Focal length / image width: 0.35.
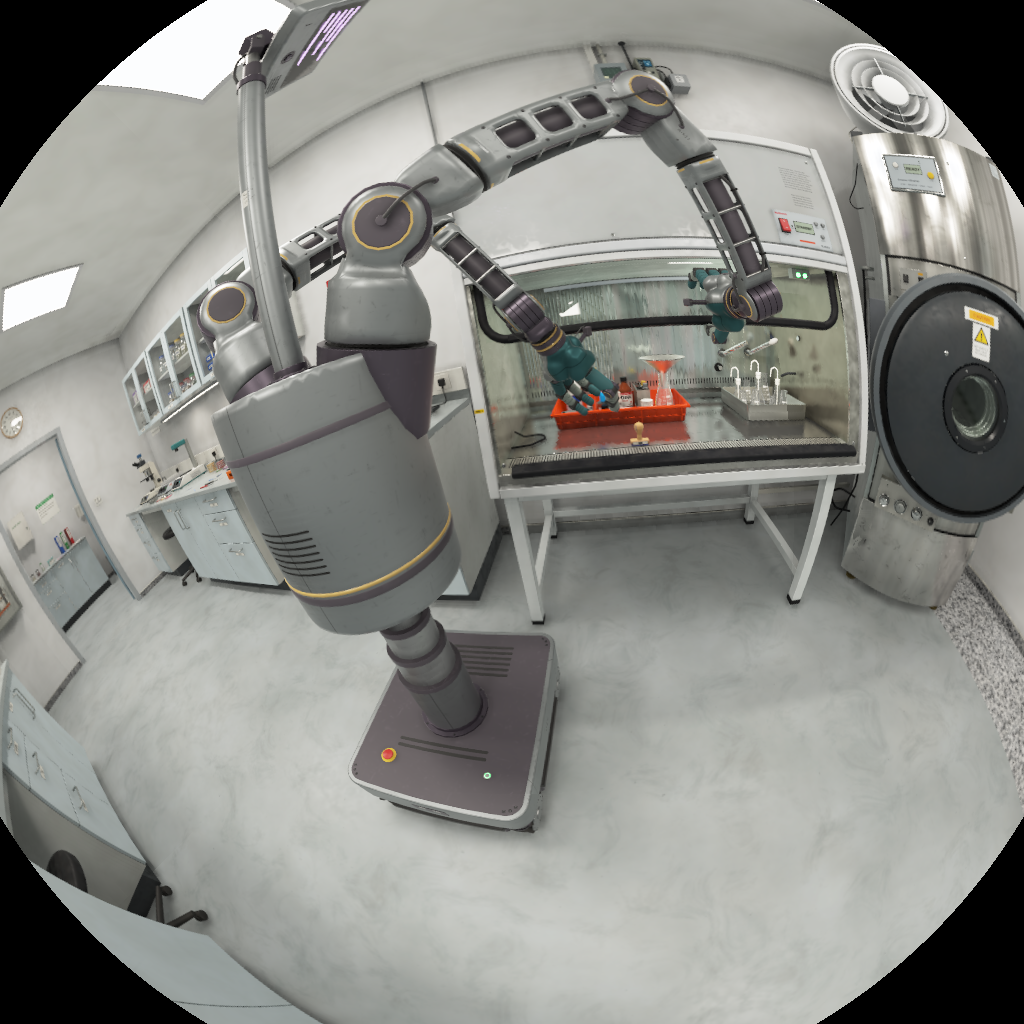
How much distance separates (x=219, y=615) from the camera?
1978 millimetres

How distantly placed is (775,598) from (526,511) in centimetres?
145.5

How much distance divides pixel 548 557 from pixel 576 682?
0.822m

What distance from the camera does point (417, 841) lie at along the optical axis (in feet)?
2.504

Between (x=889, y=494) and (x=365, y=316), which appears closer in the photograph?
(x=365, y=316)

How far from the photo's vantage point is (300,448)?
0.391 metres

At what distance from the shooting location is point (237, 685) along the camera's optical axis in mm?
1396

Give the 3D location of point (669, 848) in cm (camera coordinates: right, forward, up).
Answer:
(44.4, 62.3, -94.9)

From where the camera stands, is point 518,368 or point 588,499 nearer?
point 518,368

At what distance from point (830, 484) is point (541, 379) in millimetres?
1353

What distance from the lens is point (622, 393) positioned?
1.447 m

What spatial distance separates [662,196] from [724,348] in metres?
0.903

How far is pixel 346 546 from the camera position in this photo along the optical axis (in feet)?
1.524

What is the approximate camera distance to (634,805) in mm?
779

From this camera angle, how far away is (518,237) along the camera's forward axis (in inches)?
32.92

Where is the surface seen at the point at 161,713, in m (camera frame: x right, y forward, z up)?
(-2.114, 1.163, -1.215)

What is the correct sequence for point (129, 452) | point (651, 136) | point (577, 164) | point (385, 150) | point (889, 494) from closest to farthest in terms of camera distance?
point (651, 136) < point (577, 164) < point (889, 494) < point (385, 150) < point (129, 452)

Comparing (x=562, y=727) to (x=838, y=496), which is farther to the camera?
(x=838, y=496)

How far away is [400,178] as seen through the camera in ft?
1.019

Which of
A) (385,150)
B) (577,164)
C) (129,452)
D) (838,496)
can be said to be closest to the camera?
(577,164)

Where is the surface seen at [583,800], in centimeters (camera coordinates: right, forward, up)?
(21.8, 83.4, -88.1)

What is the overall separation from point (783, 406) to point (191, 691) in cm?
333.8

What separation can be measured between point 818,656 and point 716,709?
1.708 ft
